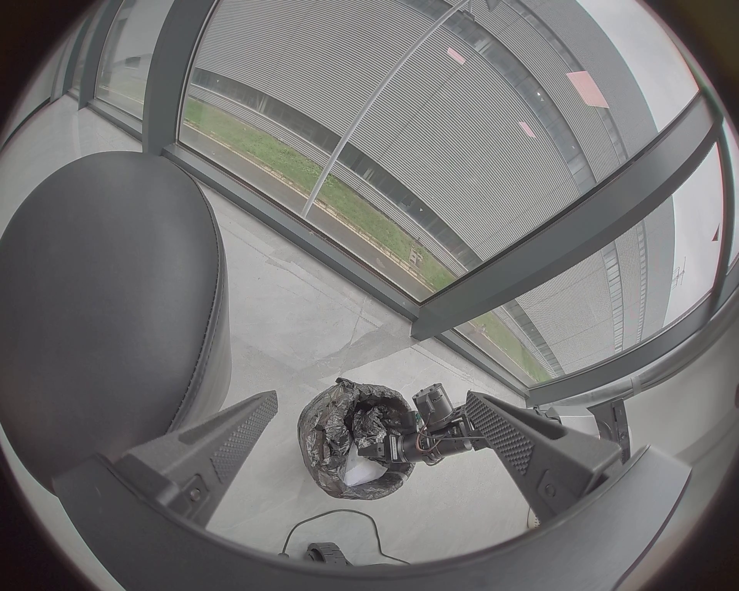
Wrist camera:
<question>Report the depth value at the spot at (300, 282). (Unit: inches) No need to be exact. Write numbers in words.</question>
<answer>twenty-seven inches</answer>
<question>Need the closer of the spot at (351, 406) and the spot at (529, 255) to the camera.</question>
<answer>the spot at (351, 406)</answer>
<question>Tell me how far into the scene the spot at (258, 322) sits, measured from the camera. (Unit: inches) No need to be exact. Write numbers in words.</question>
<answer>twenty-one inches</answer>
